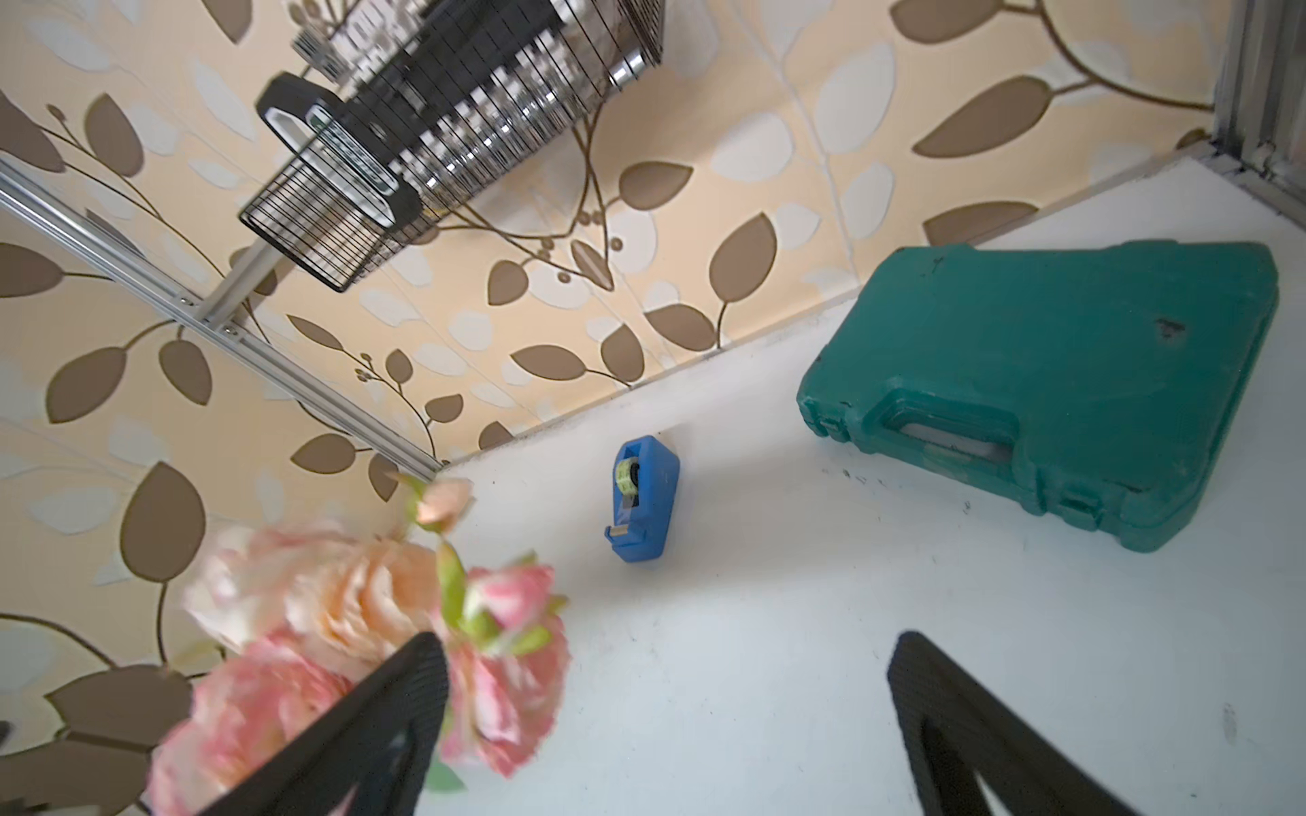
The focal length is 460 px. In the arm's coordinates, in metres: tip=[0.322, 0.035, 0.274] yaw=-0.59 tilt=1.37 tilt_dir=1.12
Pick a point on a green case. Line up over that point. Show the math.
Green case: at (1046, 395)
Where the gripper would land: below the picture
Offset right in the picture ≈ 0.148 m
Offset up in the picture ≈ 0.181 m
Picture right, in the arm's axes = (cos(yaw), sin(yaw)) = (cos(-0.59), sin(-0.59)) = (0.831, -0.556)
Picture up, in the arm's axes = (-sin(yaw), cos(yaw)) = (0.556, 0.831)
Move = offset right × picture right + offset up × picture up = 0.148 × (0.831, -0.556) + 0.181 × (0.556, 0.831) = (0.224, 0.068) m
New position = tip + move = (0.322, 0.035) + (0.224, 0.068) = (0.546, 0.103) m
Distance to move = √(0.224² + 0.068²) = 0.234 m
Lined up before moving (within 0.02 m)? 0.234 ≥ 0.02, so no
